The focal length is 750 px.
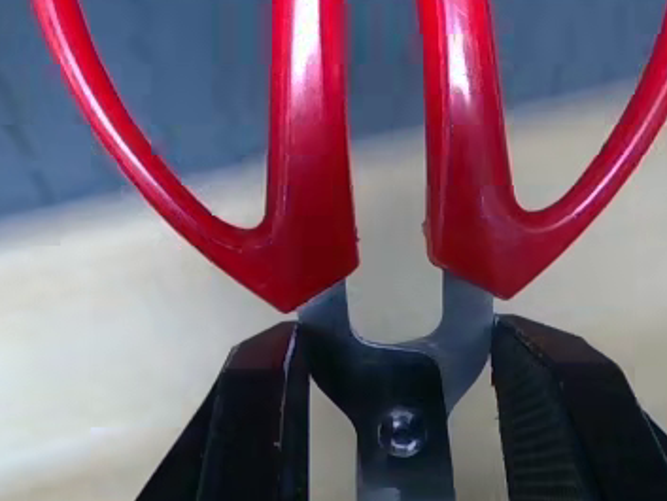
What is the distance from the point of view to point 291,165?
0.083 meters

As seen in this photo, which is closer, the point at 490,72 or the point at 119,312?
the point at 490,72

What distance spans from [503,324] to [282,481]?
3.9cm

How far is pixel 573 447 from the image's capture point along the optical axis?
0.227 feet

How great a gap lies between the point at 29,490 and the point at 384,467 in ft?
0.541

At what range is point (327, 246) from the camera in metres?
0.087

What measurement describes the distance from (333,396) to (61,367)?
0.580ft

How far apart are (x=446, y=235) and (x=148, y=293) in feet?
0.644

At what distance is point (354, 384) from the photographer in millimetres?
96

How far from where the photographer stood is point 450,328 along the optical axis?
0.309ft

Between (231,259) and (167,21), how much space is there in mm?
187

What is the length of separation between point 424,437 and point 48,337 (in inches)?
7.56

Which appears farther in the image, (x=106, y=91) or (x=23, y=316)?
(x=23, y=316)

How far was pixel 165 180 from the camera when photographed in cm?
9.0

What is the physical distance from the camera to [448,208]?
84mm

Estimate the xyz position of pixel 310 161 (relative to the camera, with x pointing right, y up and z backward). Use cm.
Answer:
(-0.3, 1.0, -8.3)

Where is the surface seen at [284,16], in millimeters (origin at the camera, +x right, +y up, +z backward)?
(-5, 24, -79)

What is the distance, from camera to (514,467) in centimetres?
9.0

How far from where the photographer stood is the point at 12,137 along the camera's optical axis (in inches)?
10.67

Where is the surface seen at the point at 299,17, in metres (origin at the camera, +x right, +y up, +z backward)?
(-0.004, 0.024, -0.078)

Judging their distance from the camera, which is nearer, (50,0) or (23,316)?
(50,0)
